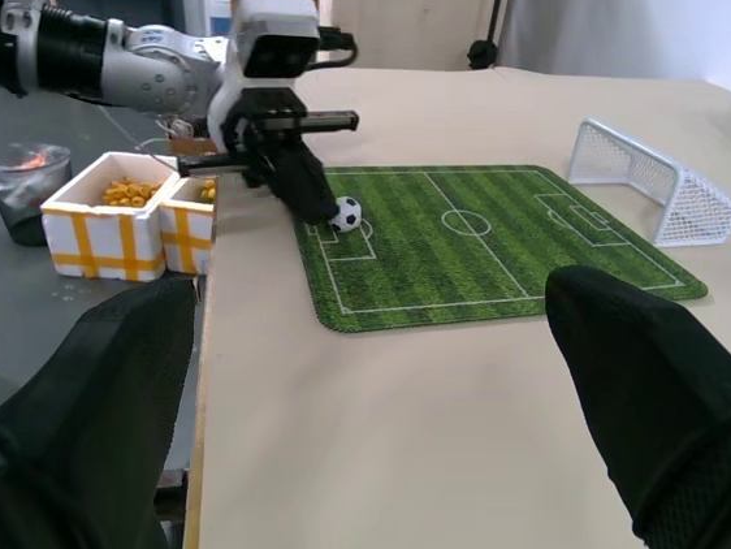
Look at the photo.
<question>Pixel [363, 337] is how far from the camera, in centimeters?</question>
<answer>24.6 cm</answer>
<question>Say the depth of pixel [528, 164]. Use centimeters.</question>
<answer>45.7 cm</answer>
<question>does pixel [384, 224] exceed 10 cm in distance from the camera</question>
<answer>Yes</answer>
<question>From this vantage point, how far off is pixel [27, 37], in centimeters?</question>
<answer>32.7 cm</answer>
